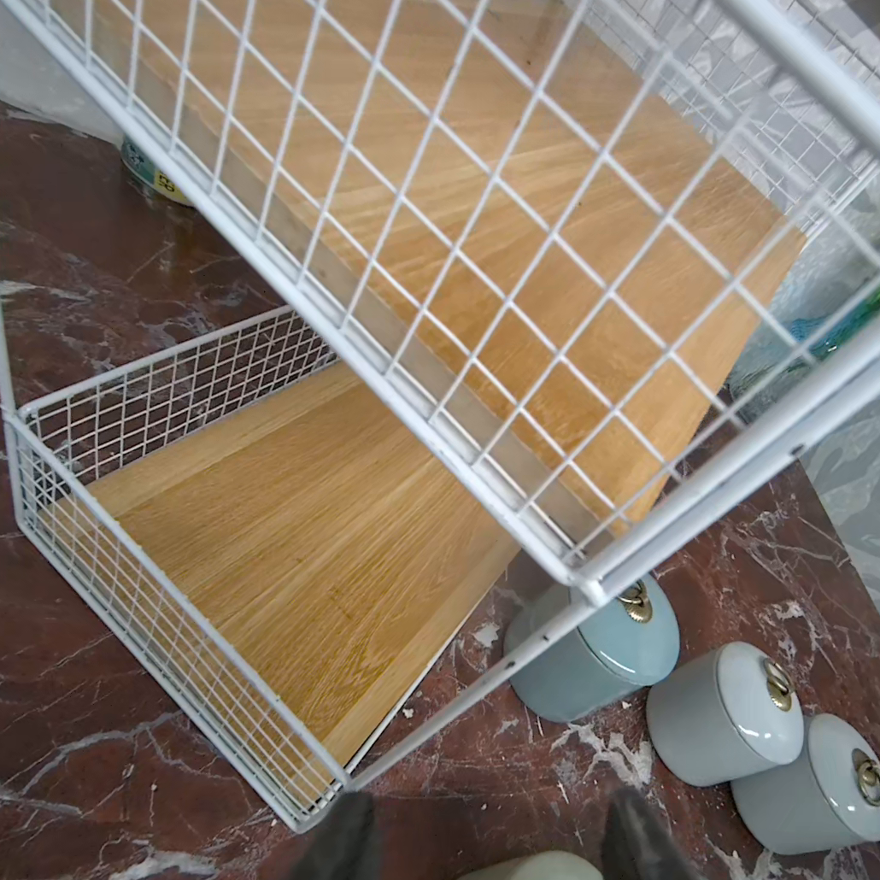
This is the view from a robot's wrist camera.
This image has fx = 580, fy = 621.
### What's the spacing between the jaw tips and the lid at (856, 789)?
38 centimetres.

